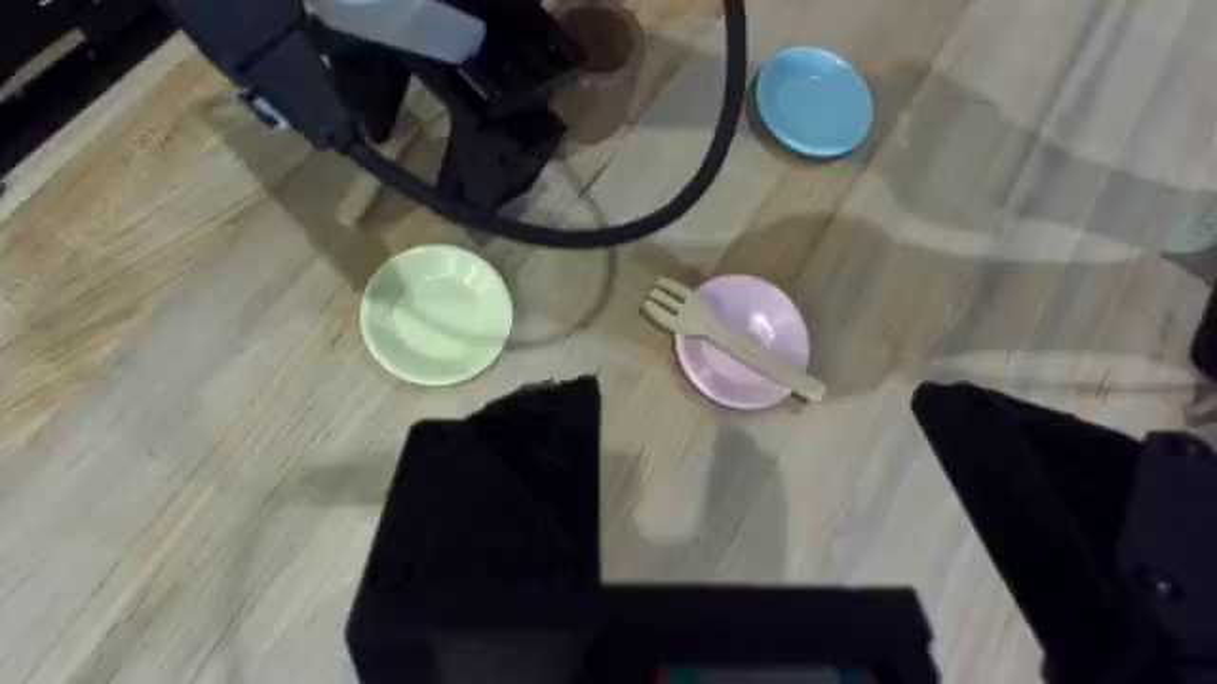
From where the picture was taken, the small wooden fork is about 38.7 cm away.
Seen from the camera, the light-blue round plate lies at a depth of 45.2 cm.
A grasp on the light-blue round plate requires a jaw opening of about 7.9 cm.
